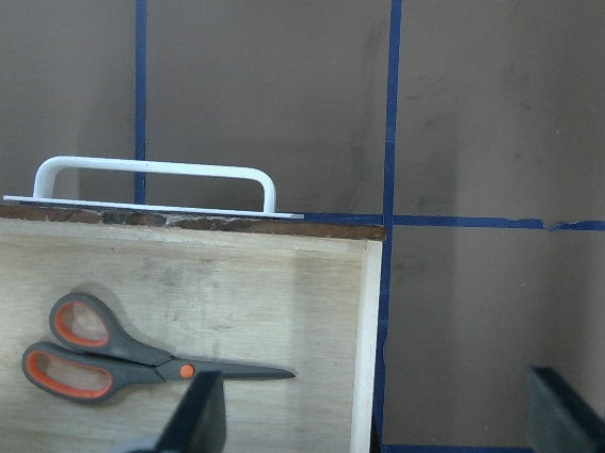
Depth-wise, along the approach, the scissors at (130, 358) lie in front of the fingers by 202 millimeters.
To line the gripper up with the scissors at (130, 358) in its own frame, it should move 164 millimeters to the left and 81 millimeters down.
